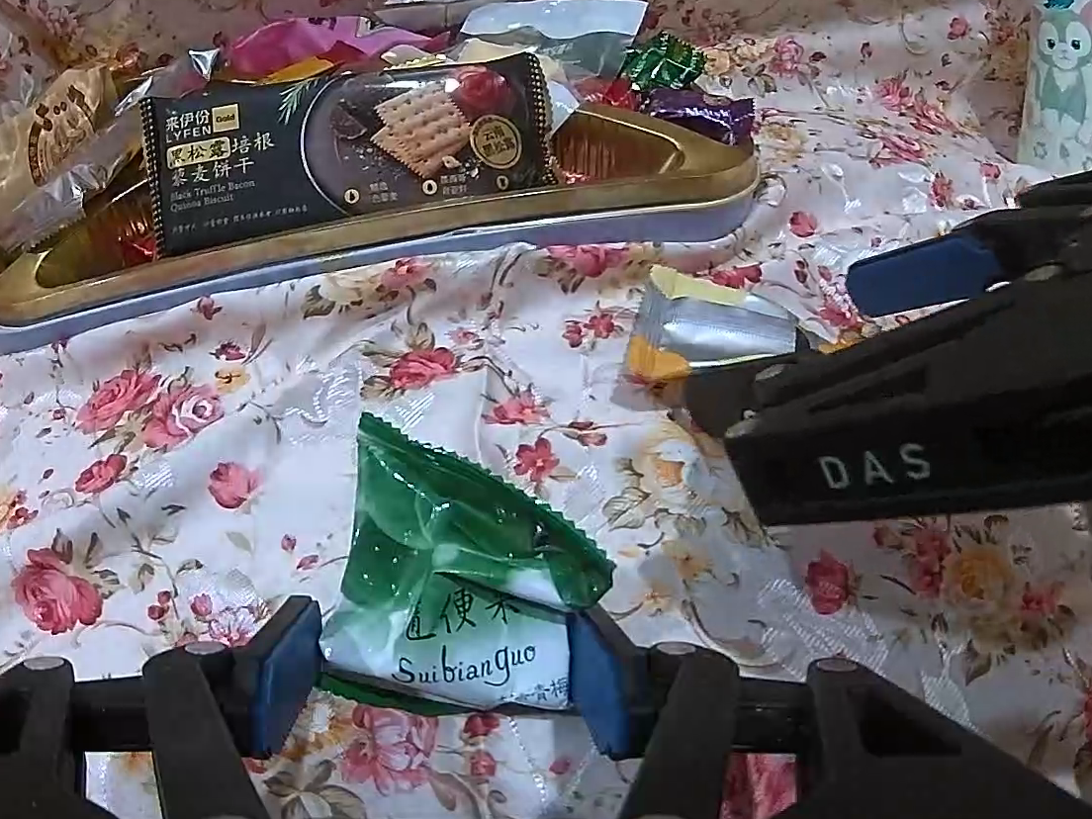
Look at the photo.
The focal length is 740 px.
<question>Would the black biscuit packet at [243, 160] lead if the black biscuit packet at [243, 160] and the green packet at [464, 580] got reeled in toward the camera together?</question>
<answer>No.</answer>
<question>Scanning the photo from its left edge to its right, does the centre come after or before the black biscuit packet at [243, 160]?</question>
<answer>After.</answer>
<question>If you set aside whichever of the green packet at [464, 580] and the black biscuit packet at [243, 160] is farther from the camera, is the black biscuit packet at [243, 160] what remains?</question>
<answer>No.</answer>
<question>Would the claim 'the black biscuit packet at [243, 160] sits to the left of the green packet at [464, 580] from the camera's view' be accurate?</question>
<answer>Yes.</answer>
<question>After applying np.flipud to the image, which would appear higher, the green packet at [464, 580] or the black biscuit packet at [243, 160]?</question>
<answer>The green packet.</answer>
